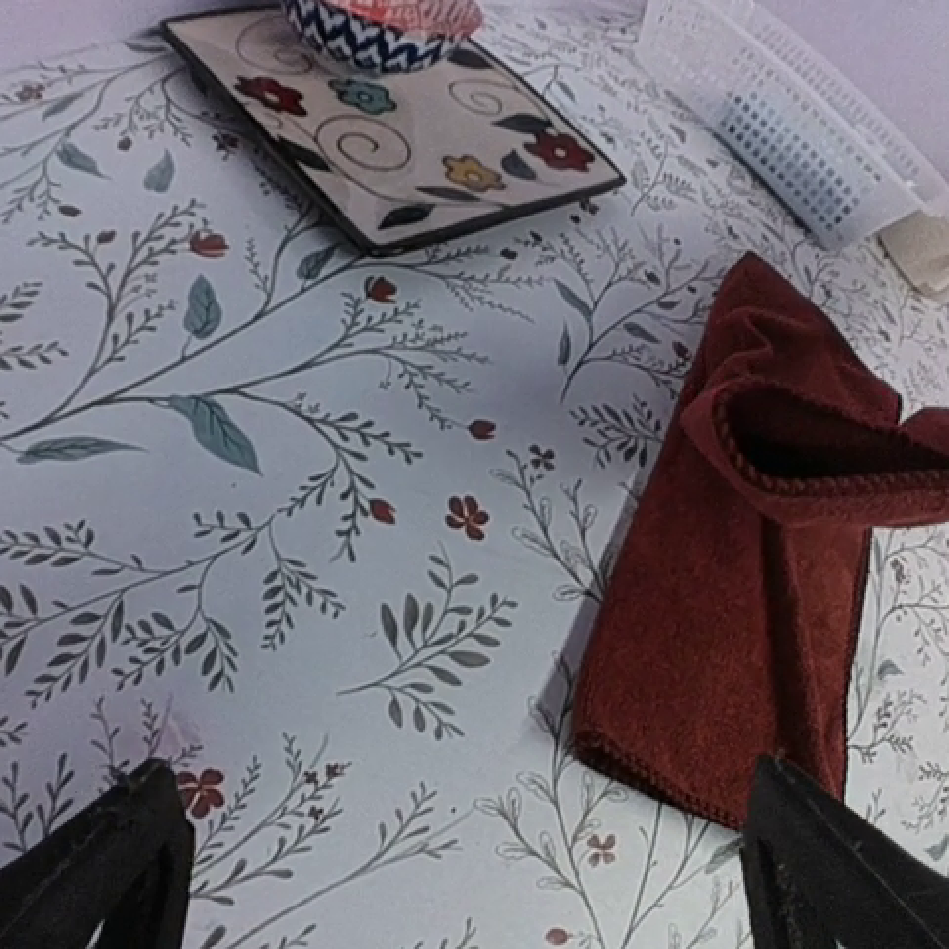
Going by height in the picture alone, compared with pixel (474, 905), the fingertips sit higher.
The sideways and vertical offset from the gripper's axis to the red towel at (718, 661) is 10 cm to the right and 9 cm down.
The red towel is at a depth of 24 cm.
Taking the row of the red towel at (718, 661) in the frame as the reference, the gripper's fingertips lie below it.
